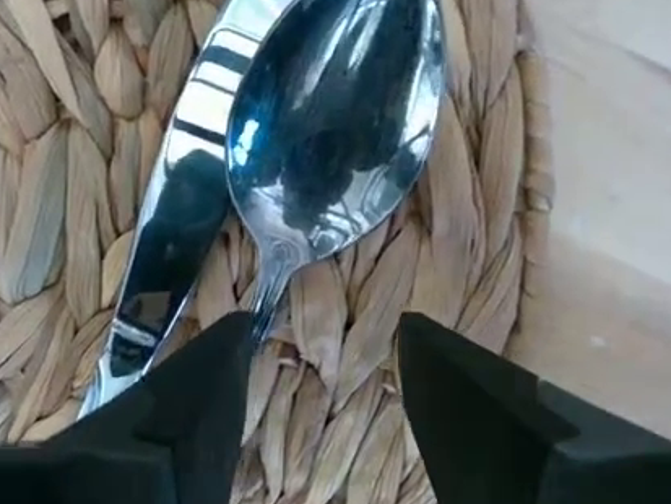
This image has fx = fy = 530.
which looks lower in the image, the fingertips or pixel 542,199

The fingertips

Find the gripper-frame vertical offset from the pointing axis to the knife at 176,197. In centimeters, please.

2.5 centimeters up

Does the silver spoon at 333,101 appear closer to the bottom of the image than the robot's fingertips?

No

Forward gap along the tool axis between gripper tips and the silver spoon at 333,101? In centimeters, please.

1.4 centimeters

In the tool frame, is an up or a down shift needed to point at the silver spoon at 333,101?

Up

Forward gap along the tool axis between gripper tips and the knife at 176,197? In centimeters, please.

1.7 centimeters

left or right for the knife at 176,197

Left

